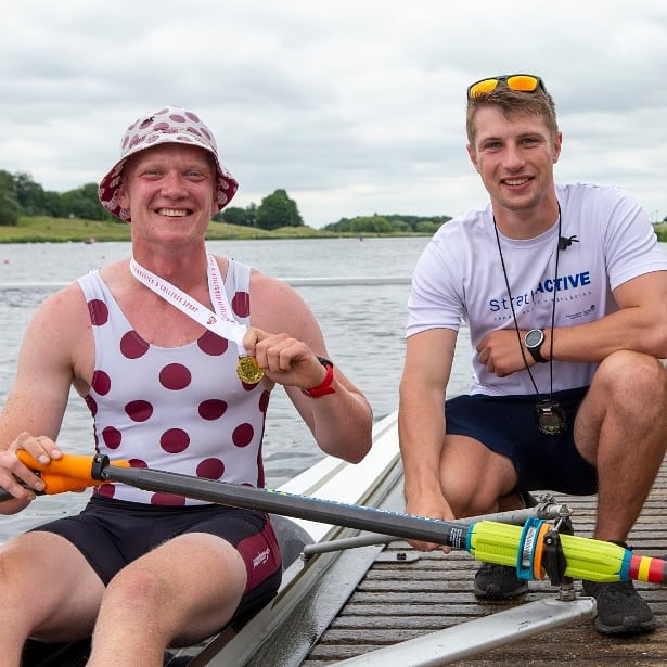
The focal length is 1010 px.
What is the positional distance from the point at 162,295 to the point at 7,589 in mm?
937

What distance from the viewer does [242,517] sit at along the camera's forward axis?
9.24 ft

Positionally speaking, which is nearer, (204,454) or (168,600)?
(168,600)

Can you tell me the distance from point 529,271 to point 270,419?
6.85 meters

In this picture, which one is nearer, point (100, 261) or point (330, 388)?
point (330, 388)

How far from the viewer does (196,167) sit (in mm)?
2902

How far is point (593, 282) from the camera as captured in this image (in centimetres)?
335

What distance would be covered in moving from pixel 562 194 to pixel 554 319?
436mm

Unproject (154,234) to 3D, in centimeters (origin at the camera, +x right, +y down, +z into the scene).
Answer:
(-51, -28, 286)

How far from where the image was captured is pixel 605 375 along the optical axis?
3.05m

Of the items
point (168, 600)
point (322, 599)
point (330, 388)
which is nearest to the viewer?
point (168, 600)

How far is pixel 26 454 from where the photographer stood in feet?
8.15

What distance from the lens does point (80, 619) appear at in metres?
2.57

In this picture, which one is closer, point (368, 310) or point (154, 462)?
point (154, 462)

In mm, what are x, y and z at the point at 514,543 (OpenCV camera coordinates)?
(396, 460, 2199)

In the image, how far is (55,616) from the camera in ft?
8.13

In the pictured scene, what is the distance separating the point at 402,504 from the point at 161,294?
2.23m

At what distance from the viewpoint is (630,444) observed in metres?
2.98

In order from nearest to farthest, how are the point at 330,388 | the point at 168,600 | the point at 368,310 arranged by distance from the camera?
the point at 168,600, the point at 330,388, the point at 368,310

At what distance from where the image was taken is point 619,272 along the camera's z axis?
3260 mm

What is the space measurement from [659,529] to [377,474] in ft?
5.30

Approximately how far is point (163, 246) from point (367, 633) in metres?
1.30

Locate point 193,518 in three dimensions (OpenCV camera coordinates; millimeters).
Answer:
(-390, 517, 2809)
